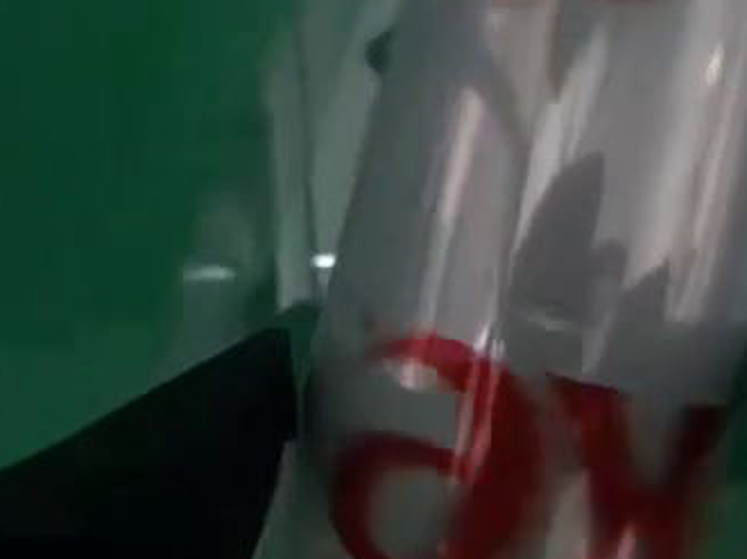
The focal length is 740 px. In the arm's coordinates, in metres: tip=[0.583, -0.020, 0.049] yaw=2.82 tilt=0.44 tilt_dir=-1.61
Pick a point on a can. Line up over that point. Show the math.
Can: pixel (562, 245)
Where the gripper would land: (515, 353)
Error right in the picture: about 0.007 m
Error up in the picture: about 0.015 m
Picture right, in the arm's axes = (cos(yaw), sin(yaw)) = (cos(2.82), sin(2.82)) = (-0.949, 0.316)
Picture up, in the arm's axes = (-sin(yaw), cos(yaw)) = (-0.316, -0.949)
Move = error right * picture right + error up * picture up = 0.007 * (-0.949, 0.316) + 0.015 * (-0.316, -0.949) = (-0.011, -0.012) m
New position = tip + move = (0.583, -0.020) + (-0.011, -0.012) = (0.572, -0.032) m
Distance to move = sqrt((-0.011)^2 + (-0.012)^2) = 0.016 m
Lined up before moving (within 0.02 m)? 0.016 < 0.02, so yes
